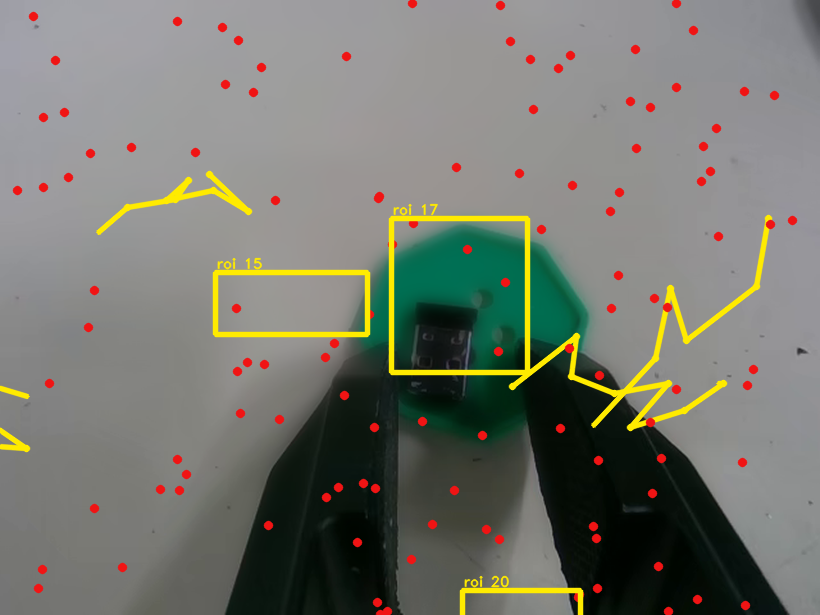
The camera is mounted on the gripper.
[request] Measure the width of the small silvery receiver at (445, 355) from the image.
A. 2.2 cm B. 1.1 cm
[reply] B
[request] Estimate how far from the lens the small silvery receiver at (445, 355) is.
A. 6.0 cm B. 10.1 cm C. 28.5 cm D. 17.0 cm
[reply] B
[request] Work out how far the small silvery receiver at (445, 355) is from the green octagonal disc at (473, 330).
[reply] 0.9 cm
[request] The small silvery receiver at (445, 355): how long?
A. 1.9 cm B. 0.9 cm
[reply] A
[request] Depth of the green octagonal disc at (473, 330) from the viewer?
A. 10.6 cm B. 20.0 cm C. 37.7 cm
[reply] A
